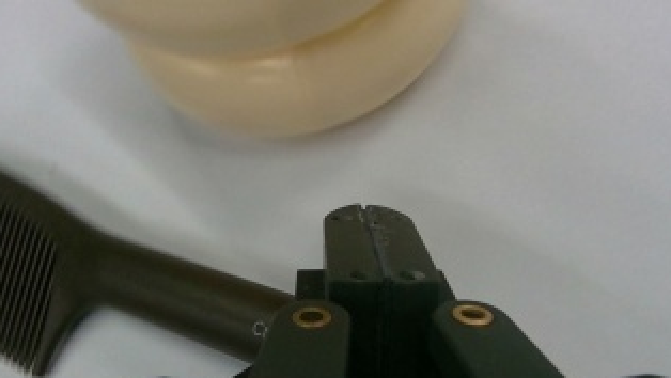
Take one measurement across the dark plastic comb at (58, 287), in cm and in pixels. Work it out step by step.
Real size: about 4.4 cm
Edge pixels: (23, 368), (85, 225)
Apparent size = sqrt((85 - 23)^2 + (368 - 225)^2) = 156 px
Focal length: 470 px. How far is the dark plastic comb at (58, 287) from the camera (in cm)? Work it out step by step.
Depth = focal length * real size / apparent size = 470 * 4.4 / 156 = 13.3 cm
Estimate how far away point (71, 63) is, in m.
0.165
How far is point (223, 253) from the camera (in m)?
0.131
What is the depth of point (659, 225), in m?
0.110
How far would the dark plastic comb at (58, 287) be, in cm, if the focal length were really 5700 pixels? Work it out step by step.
Depth = focal length * real size / apparent size = 5700 * 4.4 / 156 = 160.8 cm
